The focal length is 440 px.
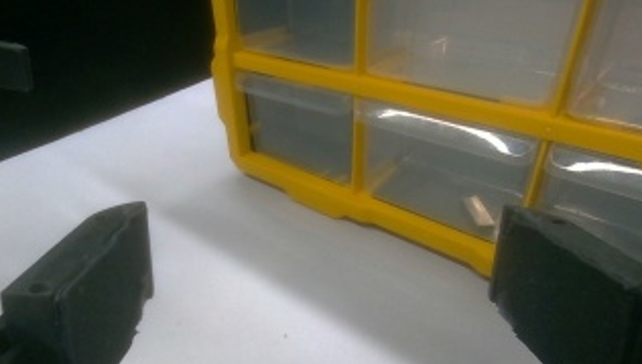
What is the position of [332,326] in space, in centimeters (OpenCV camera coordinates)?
(0.7, 9.0, 27.5)

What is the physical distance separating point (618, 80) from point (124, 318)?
237 millimetres

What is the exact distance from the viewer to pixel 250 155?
409 millimetres

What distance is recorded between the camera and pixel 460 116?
0.268 meters

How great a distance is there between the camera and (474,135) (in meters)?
0.268

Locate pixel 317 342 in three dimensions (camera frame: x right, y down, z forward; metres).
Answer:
(-0.002, 0.097, 0.264)

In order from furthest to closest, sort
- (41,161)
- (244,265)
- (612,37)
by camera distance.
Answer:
(41,161) > (244,265) > (612,37)

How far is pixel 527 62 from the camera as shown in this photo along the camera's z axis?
0.243 metres

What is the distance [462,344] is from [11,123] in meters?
0.500

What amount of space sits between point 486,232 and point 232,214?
0.199 metres

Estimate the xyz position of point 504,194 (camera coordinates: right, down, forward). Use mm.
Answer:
(111, 8, 280)

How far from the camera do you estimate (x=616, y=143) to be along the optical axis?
225mm

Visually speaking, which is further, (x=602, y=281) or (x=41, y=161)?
(x=41, y=161)

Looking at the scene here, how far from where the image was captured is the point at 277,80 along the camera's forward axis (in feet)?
1.140

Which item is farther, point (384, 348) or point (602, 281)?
point (384, 348)

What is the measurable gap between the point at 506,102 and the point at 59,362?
251 mm

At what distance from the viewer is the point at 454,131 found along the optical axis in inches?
10.81

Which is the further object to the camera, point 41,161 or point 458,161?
point 41,161

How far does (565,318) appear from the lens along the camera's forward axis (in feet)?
0.268

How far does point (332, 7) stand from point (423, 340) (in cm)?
22.0

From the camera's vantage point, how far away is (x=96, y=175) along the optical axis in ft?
1.414

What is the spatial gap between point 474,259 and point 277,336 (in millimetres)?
139

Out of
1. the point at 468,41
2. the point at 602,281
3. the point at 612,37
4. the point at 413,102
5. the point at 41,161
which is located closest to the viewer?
the point at 602,281
